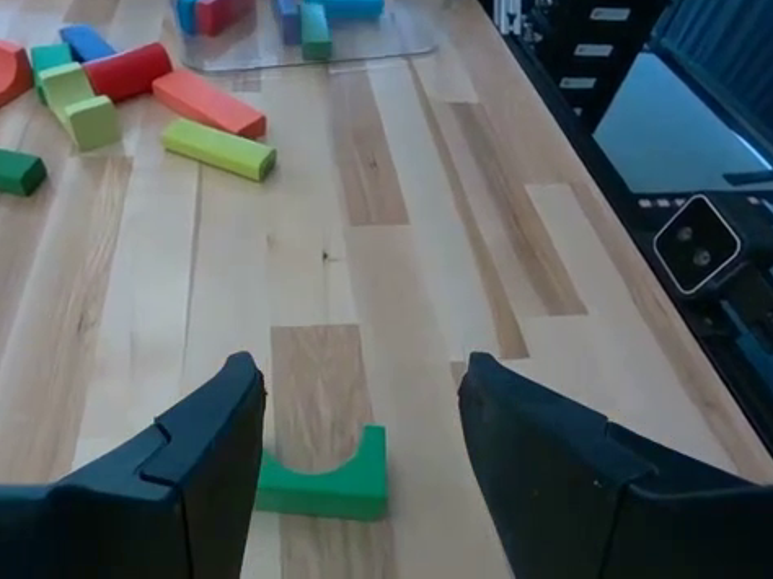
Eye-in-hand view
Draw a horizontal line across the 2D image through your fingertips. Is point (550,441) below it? Yep
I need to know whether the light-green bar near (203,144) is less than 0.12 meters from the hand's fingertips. Nope
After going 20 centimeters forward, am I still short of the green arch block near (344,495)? Nope
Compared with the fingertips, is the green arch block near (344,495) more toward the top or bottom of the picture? Bottom
